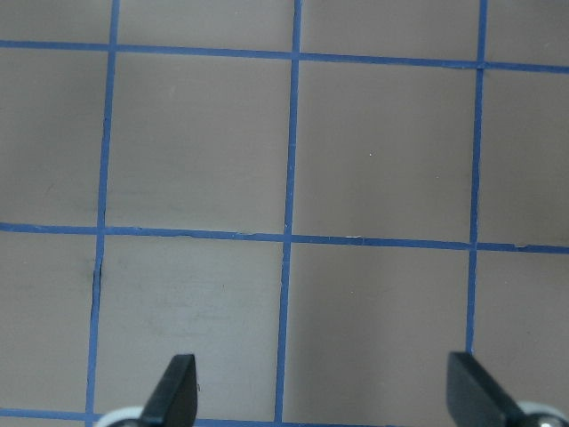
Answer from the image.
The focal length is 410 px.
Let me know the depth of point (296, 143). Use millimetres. 534mm.
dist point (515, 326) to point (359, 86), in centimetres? 36.8cm.
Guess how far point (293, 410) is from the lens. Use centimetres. 52.1cm.
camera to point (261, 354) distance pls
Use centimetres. 52.4cm.
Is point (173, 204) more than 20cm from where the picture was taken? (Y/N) Y.
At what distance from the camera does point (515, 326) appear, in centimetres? 52.6cm.
